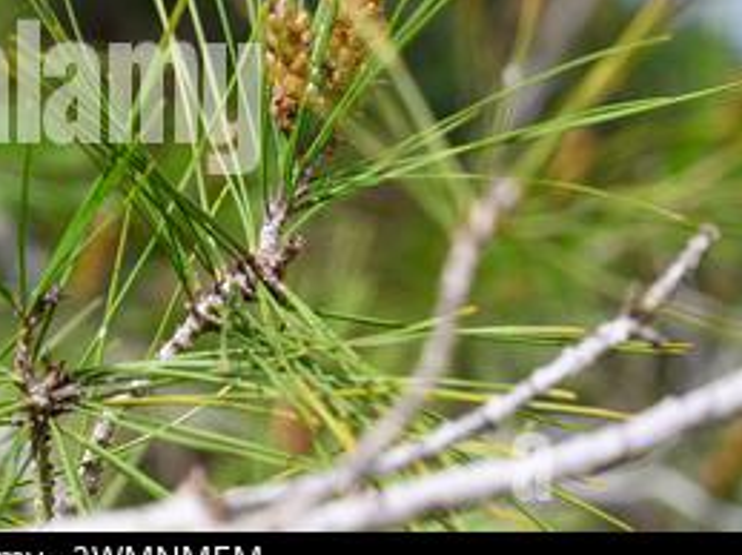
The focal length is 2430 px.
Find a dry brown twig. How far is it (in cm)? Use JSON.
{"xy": [462, 427], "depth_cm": 32.3}
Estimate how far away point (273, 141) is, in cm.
40.9
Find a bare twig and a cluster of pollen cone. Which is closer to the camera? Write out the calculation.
Bare twig: at (517, 393), depth ~ 32.4 cm
Cluster of pollen cone: at (342, 30), depth ~ 39.1 cm
Depths: 32.4 < 39.1
Answer: bare twig
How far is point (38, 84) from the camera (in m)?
0.392
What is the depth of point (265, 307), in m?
0.388
